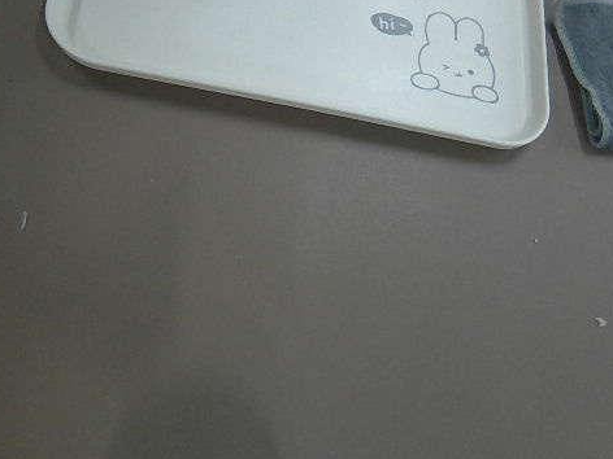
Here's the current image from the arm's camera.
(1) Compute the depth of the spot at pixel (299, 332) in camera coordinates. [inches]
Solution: Estimated at 12.3 inches.
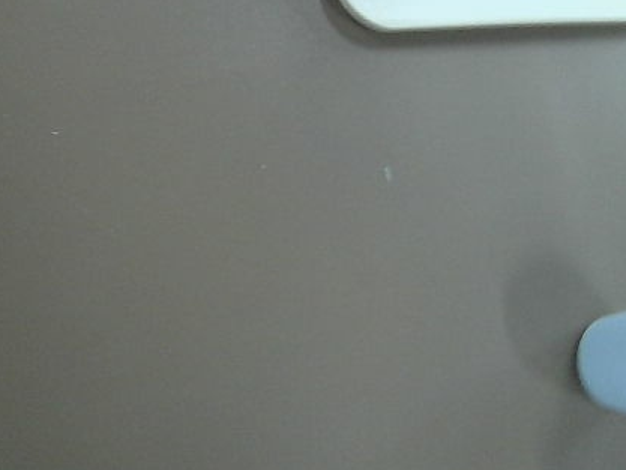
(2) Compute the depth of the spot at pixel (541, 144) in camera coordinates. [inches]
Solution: Estimated at 18.9 inches.
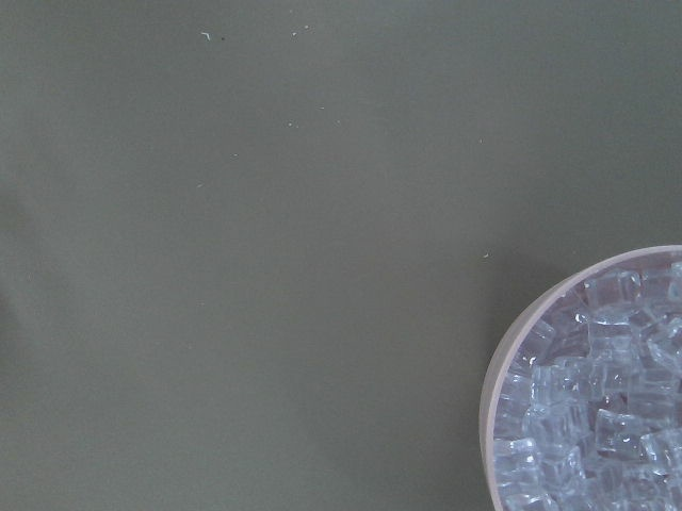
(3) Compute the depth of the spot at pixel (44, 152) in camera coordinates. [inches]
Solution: Estimated at 13.1 inches.
